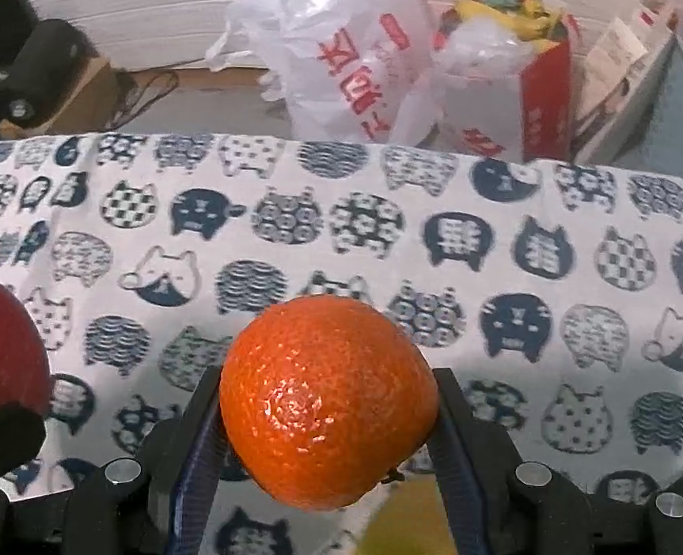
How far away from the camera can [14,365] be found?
4.47 inches

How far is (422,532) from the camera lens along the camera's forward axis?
6.22 inches

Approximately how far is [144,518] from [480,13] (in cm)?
62.1

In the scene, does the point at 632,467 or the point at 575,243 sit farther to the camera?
the point at 575,243

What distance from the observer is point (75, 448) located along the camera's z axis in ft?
0.746

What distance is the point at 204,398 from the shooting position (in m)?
0.100

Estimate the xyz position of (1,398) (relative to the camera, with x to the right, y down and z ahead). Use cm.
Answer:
(-9.3, 3.4, 10.8)

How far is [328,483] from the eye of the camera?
3.28 inches

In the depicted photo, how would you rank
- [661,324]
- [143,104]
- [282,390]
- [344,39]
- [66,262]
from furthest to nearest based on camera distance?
[143,104] > [344,39] > [66,262] > [661,324] > [282,390]

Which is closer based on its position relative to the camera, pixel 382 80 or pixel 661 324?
pixel 661 324

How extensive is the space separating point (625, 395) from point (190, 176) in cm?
28.5

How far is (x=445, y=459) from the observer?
93 mm

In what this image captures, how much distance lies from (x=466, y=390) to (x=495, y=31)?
1.464 ft

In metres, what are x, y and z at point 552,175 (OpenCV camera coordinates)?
(0.122, -0.058, 0.259)

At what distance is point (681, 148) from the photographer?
547 mm

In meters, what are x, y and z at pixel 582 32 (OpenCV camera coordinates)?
(0.380, -0.378, 0.627)

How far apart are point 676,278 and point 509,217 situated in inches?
4.27

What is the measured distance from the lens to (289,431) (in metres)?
0.084

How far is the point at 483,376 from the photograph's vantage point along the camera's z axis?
0.237m

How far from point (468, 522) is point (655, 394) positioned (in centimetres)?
20.6

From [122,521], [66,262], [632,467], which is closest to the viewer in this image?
[122,521]

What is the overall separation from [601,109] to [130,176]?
0.634 m

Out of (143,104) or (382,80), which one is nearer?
(382,80)
